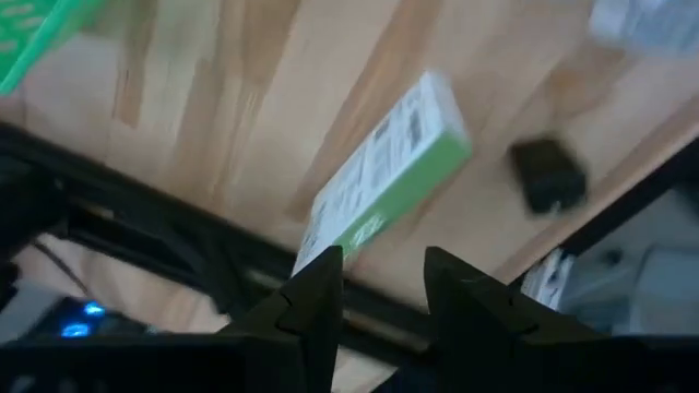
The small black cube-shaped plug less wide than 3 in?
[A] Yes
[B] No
[A]
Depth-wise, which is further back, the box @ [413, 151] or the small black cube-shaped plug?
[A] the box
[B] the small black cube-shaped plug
[B]
